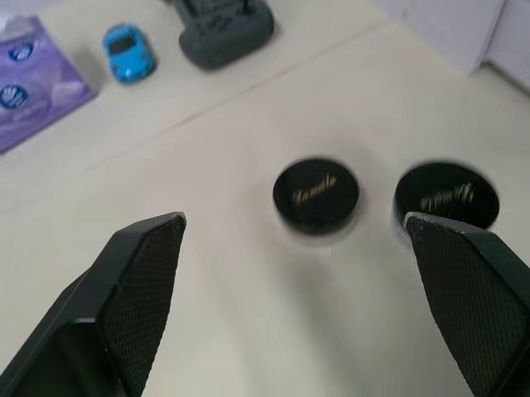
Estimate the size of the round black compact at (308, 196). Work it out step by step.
Physical size ~ 5.0 cm
Edge pixels: (273, 196), (358, 196)
Apparent size = 358 - 273 = 85 px
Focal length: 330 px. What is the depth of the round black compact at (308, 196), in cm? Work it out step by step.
Depth = focal length * physical size / apparent size = 330 * 5.0 / 85 = 19.4 cm
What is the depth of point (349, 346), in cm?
16.2
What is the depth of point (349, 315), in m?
0.172
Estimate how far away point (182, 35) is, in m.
0.318
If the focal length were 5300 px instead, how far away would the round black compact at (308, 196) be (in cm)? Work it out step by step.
Depth = focal length * physical size / apparent size = 5300 * 5.0 / 85 = 311.8 cm
